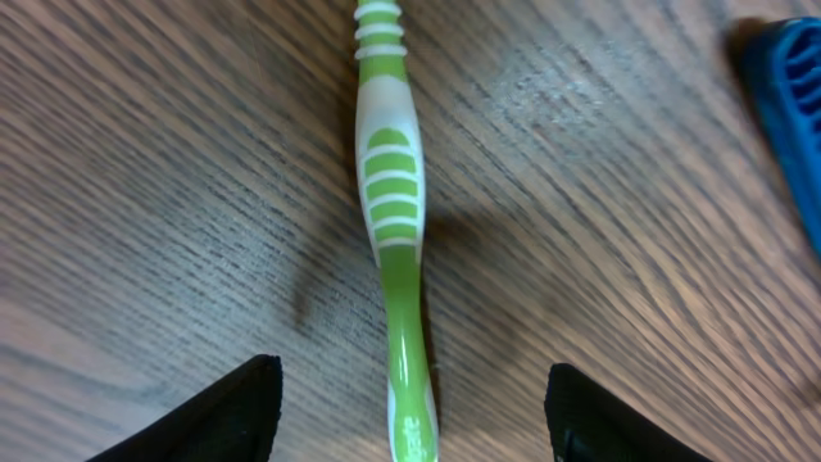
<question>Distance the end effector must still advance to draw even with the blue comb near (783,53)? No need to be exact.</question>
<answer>1 cm</answer>
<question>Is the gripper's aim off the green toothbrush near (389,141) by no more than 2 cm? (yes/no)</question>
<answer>no</answer>
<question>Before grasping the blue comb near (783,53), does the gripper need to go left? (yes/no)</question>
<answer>no</answer>
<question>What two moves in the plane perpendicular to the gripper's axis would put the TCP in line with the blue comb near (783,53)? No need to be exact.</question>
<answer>right: 7 cm, then up: 7 cm</answer>
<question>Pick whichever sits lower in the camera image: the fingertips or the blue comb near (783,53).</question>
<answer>the fingertips</answer>
